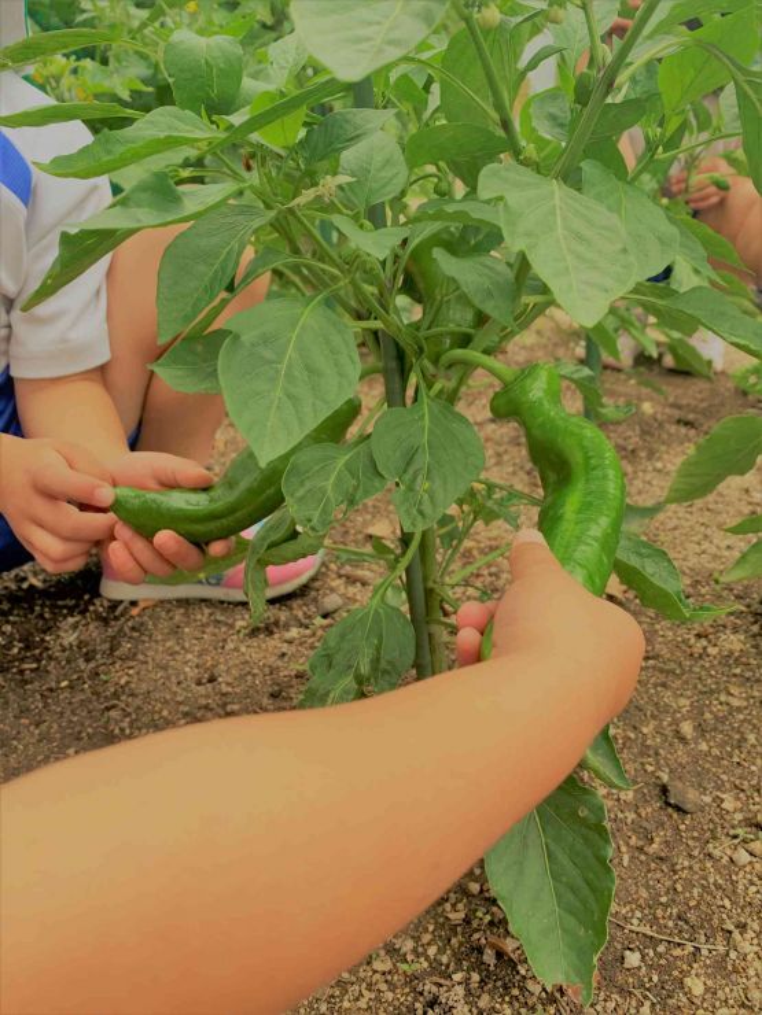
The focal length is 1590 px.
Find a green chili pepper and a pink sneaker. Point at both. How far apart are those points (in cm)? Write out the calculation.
Green chili pepper: at (227, 494), depth ≈ 87.9 cm
Pink sneaker: at (216, 582), depth ≈ 117.0 cm
Gap in the image plane ≈ 7.2 cm
Depth gap = 117.0 - 87.9 = 29.1 cm
Distance = √(gap in the image plane² + depth gap²) = √(7.2² + 29.1²) = 30.0 cm
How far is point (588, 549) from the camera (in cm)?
74.4
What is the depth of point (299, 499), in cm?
77.7
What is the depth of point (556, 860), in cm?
82.2
